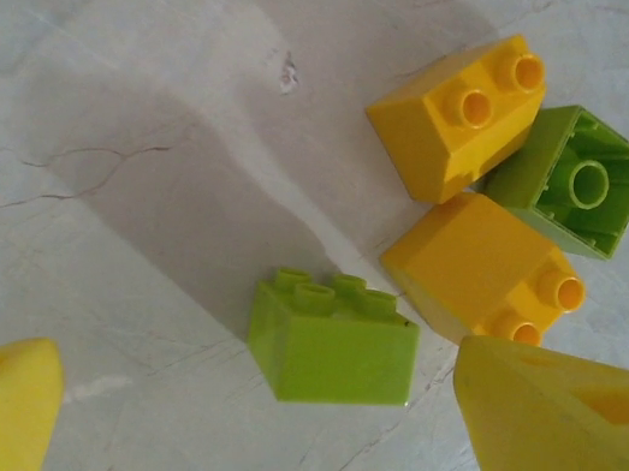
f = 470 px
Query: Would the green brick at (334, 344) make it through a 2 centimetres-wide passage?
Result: Nope
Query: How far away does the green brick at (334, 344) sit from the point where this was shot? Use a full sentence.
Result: The range from the camera to the green brick at (334, 344) is 10.2 centimetres.
